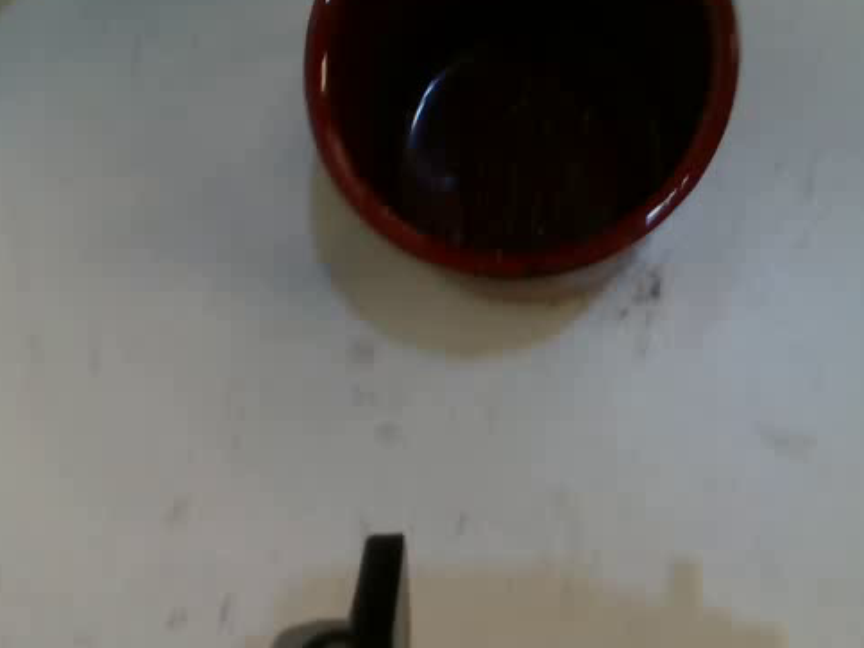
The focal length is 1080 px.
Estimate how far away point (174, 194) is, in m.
0.354
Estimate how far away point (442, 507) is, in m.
0.335
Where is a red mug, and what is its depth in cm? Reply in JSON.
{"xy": [519, 108], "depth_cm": 33.4}
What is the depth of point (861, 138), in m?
0.327
